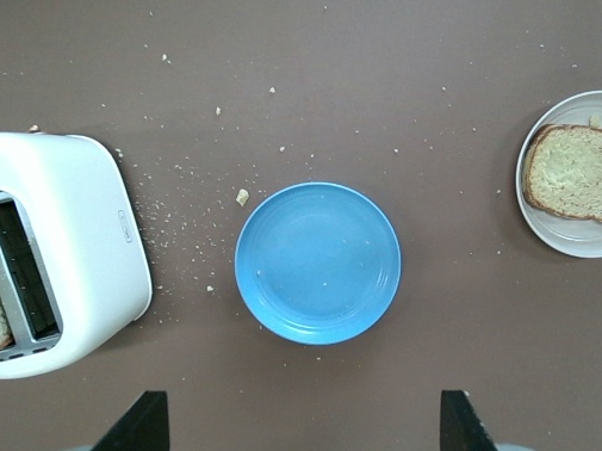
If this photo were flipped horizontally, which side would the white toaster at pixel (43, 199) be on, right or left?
Right
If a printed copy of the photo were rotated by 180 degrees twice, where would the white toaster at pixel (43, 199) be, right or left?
Left
